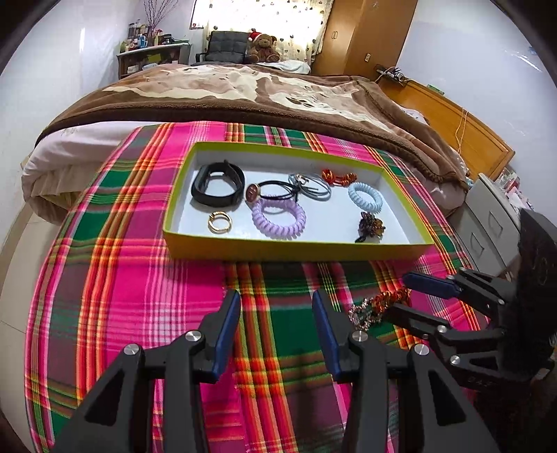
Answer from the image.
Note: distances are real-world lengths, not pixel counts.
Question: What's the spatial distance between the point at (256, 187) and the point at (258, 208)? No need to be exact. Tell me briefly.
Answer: Just about 21 millimeters.

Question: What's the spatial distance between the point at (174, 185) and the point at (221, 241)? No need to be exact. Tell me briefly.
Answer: Just about 75 millimeters.

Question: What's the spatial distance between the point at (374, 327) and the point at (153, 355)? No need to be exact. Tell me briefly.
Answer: Just about 170 millimeters.

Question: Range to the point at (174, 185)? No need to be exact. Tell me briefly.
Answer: Looks like 174 millimeters.

